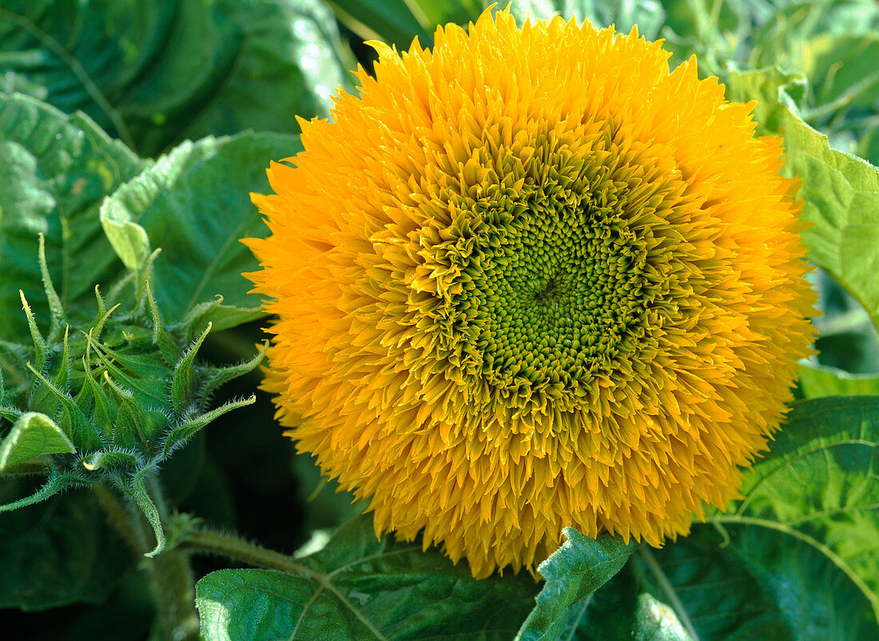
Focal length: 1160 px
- Would you mind estimating how wide the flower disc florets is?
(A) 3 inches (B) 12 inches (C) 5 inches
- C
- How about the green center of flower, does it exceed 4.6 inches across?
(A) Yes (B) No
- B
- the depth at the green leaf seen at [362, 595]?
(A) 13 inches (B) 6 inches (C) 4 inches (D) 8 inches
- A
- What's the z-distance of the flower disc florets from the camera?
(A) 12 inches (B) 16 inches
- A
